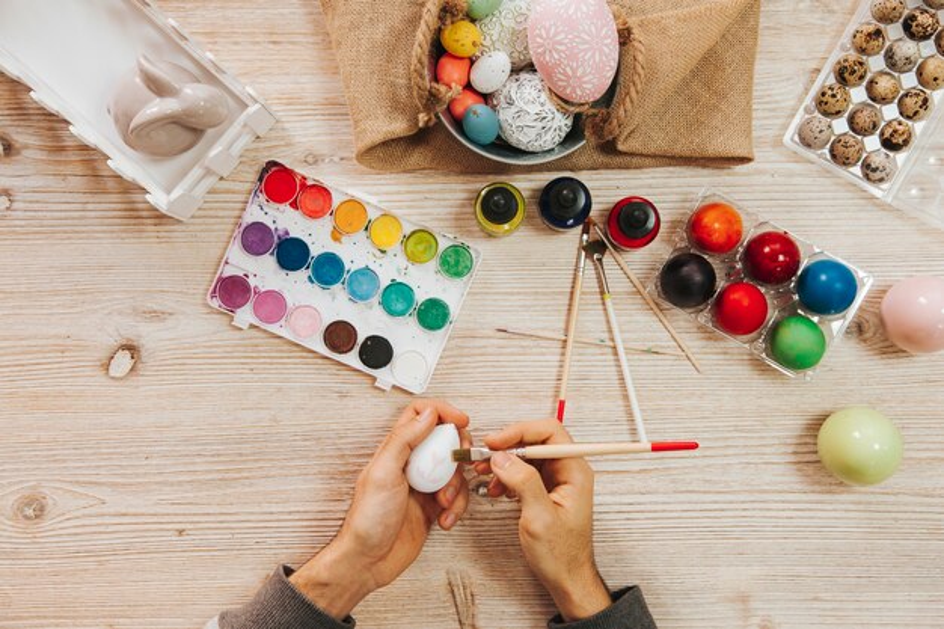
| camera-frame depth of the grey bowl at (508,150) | 82 cm |
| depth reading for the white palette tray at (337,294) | 86 cm |
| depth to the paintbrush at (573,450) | 77 cm |
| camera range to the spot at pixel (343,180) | 87 cm |
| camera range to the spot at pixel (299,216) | 86 cm |
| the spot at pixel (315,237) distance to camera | 87 cm |
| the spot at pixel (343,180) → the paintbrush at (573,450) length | 29 cm |
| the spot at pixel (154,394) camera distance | 87 cm |
